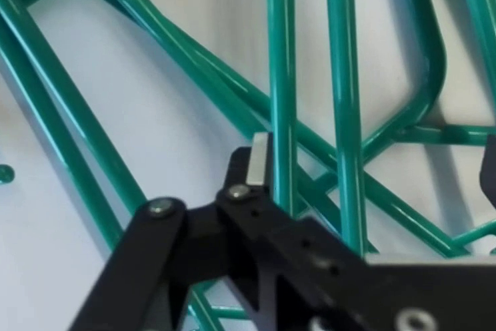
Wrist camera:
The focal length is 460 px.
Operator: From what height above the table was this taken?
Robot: 18.1 centimetres.
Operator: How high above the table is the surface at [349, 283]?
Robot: 11.3 centimetres.
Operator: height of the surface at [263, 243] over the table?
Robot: 9.8 centimetres.
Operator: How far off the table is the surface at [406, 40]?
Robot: 0.0 centimetres.
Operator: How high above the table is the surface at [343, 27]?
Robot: 2.0 centimetres.
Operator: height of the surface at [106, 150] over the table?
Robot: 1.6 centimetres.
